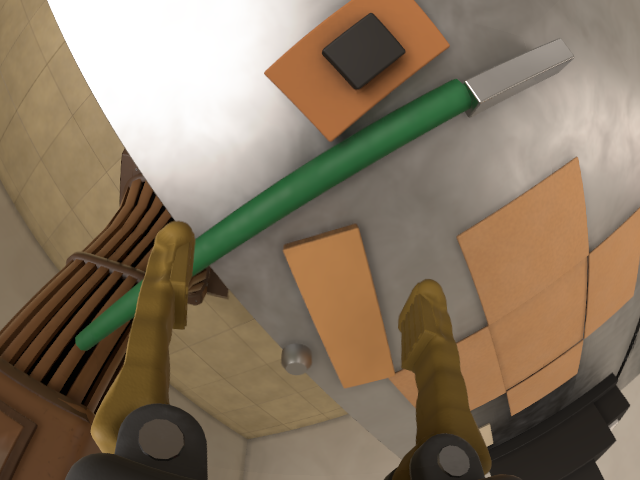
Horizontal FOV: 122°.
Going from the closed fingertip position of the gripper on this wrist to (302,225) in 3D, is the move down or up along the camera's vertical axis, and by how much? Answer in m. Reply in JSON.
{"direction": "up", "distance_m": 0.030}

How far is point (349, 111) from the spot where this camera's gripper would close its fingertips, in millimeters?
127

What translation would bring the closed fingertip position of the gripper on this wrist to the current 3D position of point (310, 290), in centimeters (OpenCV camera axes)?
(-0.2, 3.1, 15.0)

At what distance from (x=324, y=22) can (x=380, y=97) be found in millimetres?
67

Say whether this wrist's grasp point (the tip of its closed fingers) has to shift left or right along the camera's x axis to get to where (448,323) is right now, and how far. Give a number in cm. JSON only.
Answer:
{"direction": "right", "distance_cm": 6.0}

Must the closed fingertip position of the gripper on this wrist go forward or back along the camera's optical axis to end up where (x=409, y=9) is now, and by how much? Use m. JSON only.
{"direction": "forward", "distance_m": 0.027}

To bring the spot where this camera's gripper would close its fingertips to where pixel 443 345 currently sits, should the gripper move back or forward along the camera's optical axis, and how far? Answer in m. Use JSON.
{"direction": "back", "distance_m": 0.036}

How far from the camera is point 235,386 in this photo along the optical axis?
1552 mm

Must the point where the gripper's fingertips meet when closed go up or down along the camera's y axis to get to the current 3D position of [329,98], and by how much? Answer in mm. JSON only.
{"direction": "up", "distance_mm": 115}

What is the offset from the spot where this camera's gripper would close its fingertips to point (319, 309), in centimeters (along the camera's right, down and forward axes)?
(0.7, 5.2, 16.1)

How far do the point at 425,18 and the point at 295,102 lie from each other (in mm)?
115

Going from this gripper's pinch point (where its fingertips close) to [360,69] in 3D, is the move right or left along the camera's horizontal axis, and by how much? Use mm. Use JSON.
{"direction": "right", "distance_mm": 33}

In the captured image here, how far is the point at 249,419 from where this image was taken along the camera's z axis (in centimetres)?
173.2

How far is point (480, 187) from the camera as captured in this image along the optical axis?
255 millimetres

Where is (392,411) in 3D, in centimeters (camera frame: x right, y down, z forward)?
(11.6, 27.4, 41.6)

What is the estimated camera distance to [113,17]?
0.17 meters

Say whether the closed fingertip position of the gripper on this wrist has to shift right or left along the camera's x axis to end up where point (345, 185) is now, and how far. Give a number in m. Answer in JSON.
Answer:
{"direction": "right", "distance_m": 0.029}

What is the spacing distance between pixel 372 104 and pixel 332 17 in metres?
0.07

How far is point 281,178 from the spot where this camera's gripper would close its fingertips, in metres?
0.13

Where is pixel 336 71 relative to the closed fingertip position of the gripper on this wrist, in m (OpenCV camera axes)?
(0.018, -0.133, 0.048)
